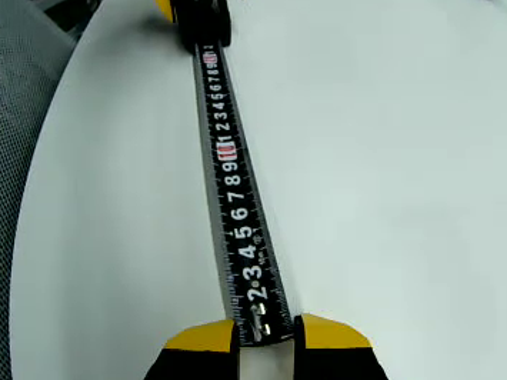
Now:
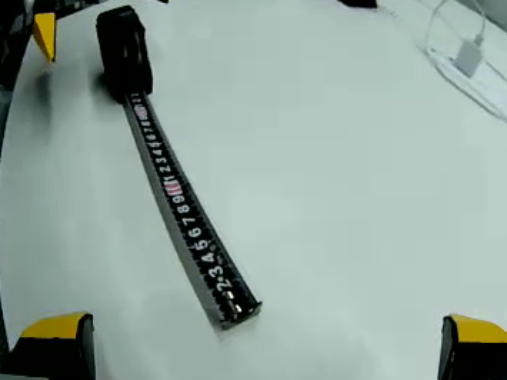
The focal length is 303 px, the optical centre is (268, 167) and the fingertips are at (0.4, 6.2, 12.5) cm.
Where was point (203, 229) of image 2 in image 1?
[251, 211]
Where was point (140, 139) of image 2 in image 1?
[201, 88]
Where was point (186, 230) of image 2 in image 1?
[228, 209]
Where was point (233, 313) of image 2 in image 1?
[258, 334]
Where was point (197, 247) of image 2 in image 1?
[237, 235]
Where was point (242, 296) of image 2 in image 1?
[277, 315]
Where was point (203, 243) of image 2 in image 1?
[246, 231]
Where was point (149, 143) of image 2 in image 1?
[210, 94]
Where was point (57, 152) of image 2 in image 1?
[111, 100]
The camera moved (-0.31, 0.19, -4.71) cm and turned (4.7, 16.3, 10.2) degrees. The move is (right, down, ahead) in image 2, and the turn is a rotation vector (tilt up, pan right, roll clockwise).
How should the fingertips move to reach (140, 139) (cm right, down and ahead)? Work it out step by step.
Match in image 1: (201, 88)
Lens distortion: too large to triangulate
Depth ≈ 23.5 cm
Right of the camera ≈ -10.6 cm
Down from the camera ≈ -2.4 cm
From the fingertips = (right, down, depth) - fingertips = (-10.6, -2.4, 23.5) - (0.4, 6.2, 12.5) = (-11.0, -8.6, 11.0) cm
Is that point where the fingertips would close? no
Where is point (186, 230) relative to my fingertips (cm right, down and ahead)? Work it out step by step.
Match in image 1: (228, 209)
Lens distortion: too large to triangulate
Depth ≈ 18.5 cm
Right of the camera ≈ -5.2 cm
Down from the camera ≈ 4.0 cm
From the fingertips = (right, down, depth) - fingertips = (-5.2, 4.0, 18.5) - (0.4, 6.2, 12.5) = (-5.6, -2.2, 6.0) cm
Is that point where the fingertips would close? no
